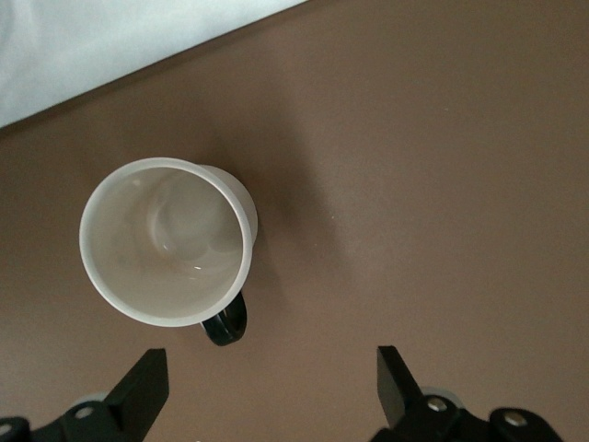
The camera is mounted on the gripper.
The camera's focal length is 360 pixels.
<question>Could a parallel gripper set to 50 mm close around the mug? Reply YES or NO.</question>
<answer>NO</answer>
